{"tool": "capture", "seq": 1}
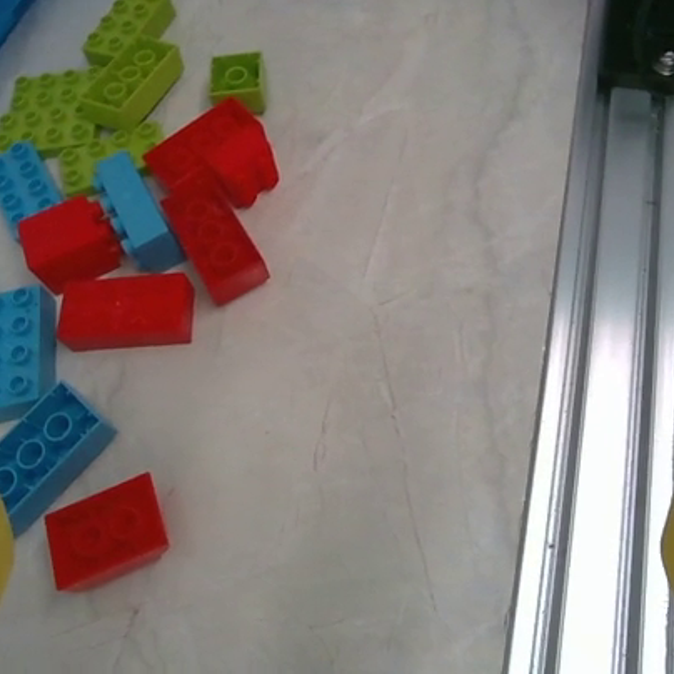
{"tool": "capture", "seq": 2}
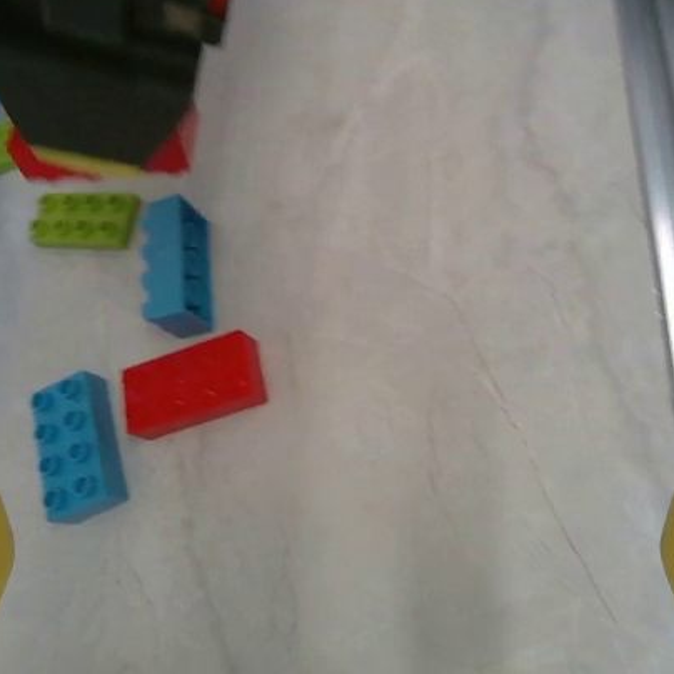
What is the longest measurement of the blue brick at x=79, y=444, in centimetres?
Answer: around 6.5 cm
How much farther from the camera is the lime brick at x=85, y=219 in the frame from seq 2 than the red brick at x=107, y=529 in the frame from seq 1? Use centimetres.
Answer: 8.9 cm
